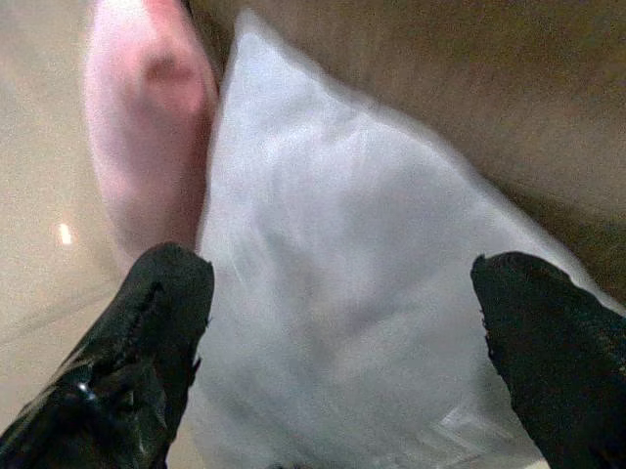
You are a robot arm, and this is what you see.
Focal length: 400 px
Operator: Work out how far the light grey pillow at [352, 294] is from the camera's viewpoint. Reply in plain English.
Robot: Relative to the camera, the light grey pillow at [352, 294] sits at a depth of 17.4 cm.
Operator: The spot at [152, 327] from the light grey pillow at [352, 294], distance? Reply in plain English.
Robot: A string stretched from the spot at [152, 327] to the light grey pillow at [352, 294] would measure 11.5 cm.
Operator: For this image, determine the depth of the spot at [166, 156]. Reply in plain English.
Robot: From the lens, the spot at [166, 156] is about 32.1 cm away.
